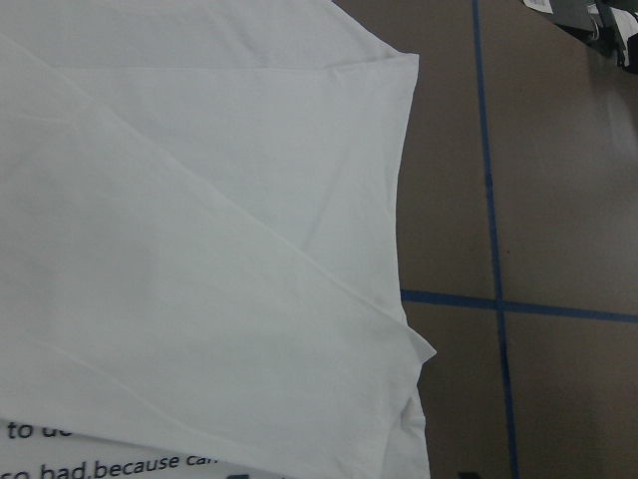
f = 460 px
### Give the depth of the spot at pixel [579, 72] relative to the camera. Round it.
0.65 m

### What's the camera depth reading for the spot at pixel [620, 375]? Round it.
0.55 m

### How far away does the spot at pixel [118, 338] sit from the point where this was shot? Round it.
0.26 m

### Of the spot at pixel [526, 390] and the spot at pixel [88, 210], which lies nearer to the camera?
The spot at pixel [88, 210]

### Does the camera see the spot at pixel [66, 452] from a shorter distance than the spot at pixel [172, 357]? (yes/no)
Yes

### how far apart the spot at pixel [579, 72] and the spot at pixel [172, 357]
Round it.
0.66 m

